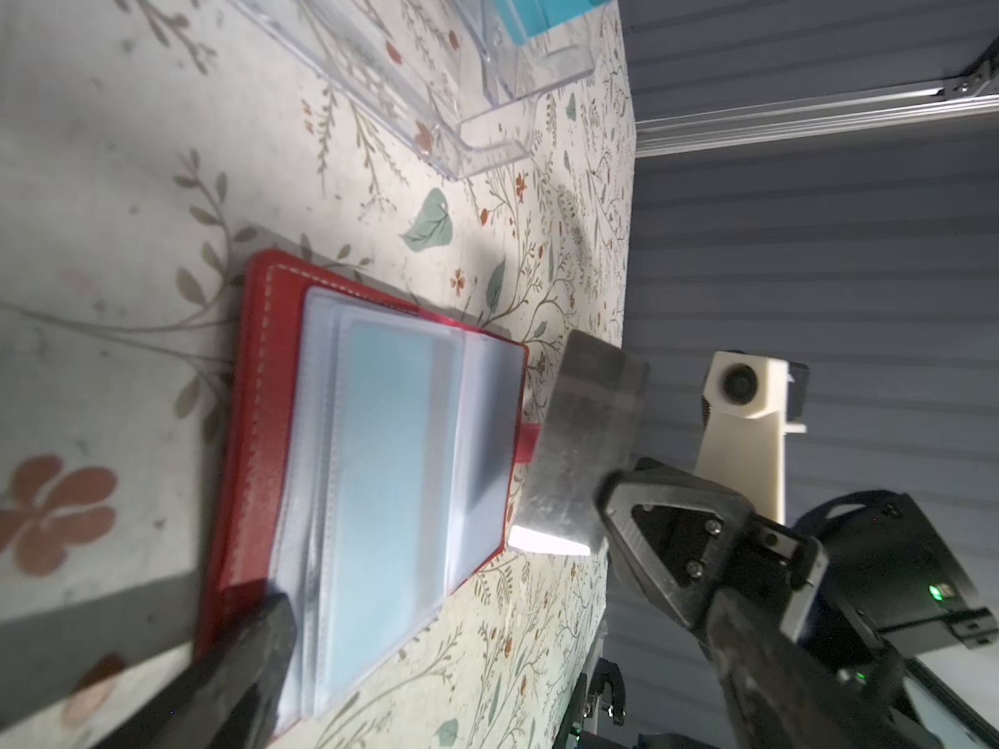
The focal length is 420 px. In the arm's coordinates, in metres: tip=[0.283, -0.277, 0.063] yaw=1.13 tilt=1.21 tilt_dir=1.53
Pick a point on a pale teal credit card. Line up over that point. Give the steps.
Pale teal credit card: pixel (385, 467)
Going straight down, the gripper lands at: (348, 579)
Offset right in the picture ≈ 0.014 m
Offset up in the picture ≈ 0.024 m
Picture right, in the arm's axes = (cos(yaw), sin(yaw)) = (cos(1.13), sin(1.13)) = (0.427, 0.904)
Picture up, in the arm's axes = (-sin(yaw), cos(yaw)) = (-0.904, 0.427)
Move = offset right × picture right + offset up × picture up = 0.014 × (0.427, 0.904) + 0.024 × (-0.904, 0.427) = (-0.016, 0.023) m
Target = tip + move = (0.283, -0.277) + (-0.016, 0.023) = (0.267, -0.254) m
Distance to move = √((-0.016)² + 0.023²) = 0.028 m
Lined up to begin with (within 0.02 m)? 0.028 ≥ 0.02, so no
